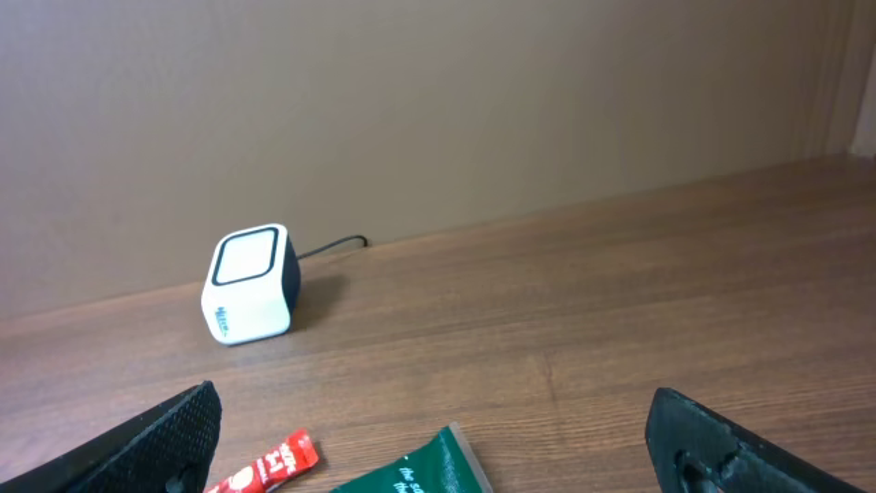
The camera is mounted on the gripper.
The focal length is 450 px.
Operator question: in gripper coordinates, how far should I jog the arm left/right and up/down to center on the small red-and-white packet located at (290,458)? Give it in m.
Shift 0.102 m left and 0.195 m down.
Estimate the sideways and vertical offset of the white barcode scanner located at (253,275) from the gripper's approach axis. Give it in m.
Shift 0.194 m left and 0.155 m down.
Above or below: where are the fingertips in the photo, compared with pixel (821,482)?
In the photo, the fingertips are above pixel (821,482).
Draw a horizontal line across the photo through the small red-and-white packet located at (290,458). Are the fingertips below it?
No.
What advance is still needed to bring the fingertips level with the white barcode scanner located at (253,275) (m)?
About 0.343 m along the axis.
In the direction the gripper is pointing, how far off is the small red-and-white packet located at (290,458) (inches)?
Close to 5.8 in.
